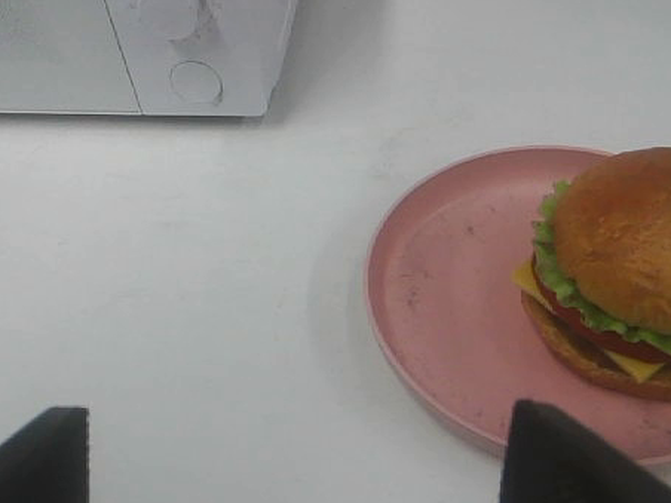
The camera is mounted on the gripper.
Question: Which side of the frame should the arm head for if it wants to touch the burger at pixel (652,272): right or left?
Answer: right

Question: After a horizontal flip of this frame, like a selfie preview, where would the burger at pixel (652,272) appear: left or right?
Answer: left

